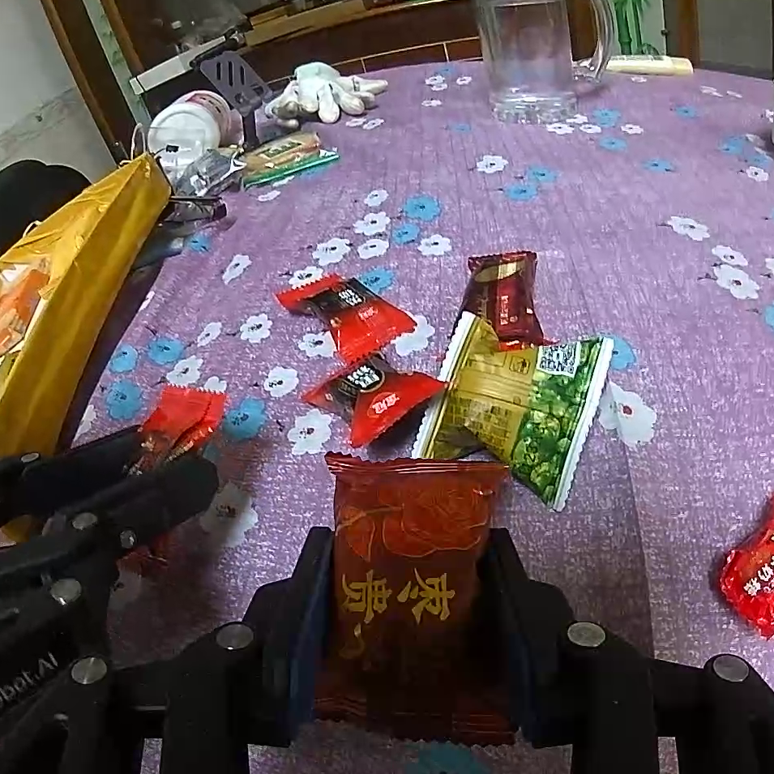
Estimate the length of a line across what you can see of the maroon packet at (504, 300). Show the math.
Real size ≈ 3.1 cm
Edge pixels: (461, 305), (534, 297)
Apparent size = √((534 − 461)² + (305 − 297)²) = 73 px
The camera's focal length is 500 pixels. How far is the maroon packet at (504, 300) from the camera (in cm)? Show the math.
Depth = focal length × real size / apparent size = 500 × 3.1 / 73 = 21.2 cm
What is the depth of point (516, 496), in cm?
15.4
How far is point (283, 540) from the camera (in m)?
0.162
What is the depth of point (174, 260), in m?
0.318
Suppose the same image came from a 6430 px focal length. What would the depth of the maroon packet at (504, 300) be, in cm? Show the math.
Depth = focal length × real size / apparent size = 6430 × 3.1 / 73 = 273.1 cm
